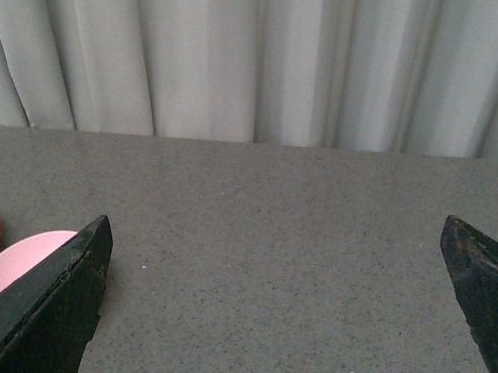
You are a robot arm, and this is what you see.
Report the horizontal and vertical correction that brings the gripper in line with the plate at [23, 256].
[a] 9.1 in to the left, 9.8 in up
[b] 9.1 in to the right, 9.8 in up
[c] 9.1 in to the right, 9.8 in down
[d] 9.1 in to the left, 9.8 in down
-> d
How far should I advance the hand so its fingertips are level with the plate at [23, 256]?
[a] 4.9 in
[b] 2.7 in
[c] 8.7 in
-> c
